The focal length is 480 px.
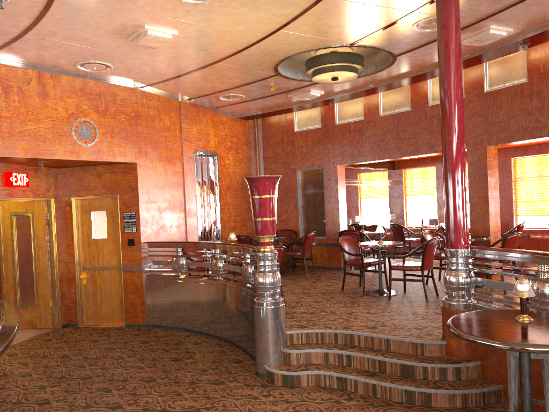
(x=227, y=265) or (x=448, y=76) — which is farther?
(x=227, y=265)

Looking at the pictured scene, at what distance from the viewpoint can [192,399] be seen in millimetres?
4322

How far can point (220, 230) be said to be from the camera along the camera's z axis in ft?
29.0

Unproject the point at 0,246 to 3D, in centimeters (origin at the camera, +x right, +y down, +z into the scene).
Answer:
(-424, 52, 734)

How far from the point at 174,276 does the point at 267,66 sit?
10.6 ft

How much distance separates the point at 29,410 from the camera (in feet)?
14.0

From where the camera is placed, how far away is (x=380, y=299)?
21.0 ft

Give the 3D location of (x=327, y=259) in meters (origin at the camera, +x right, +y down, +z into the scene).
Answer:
(1.06, 0.95, 9.56)

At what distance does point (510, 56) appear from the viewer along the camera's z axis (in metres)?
6.70

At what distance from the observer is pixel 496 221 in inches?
281

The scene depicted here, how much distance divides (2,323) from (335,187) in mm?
6992

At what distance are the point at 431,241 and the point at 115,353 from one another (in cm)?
420

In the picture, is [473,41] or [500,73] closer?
[473,41]

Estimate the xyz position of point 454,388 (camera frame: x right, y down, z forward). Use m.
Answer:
(1.50, 1.46, 3.95)

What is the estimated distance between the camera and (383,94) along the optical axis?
8577mm

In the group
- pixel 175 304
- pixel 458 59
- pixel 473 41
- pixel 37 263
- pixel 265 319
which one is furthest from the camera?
pixel 37 263

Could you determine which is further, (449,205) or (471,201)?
(471,201)

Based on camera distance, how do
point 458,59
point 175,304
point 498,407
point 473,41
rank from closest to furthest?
point 498,407 → point 458,59 → point 473,41 → point 175,304

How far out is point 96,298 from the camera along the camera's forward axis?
24.0ft

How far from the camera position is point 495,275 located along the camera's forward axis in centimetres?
711

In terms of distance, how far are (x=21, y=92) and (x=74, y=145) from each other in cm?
89

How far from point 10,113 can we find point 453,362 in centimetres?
557

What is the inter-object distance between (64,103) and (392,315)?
16.1 feet
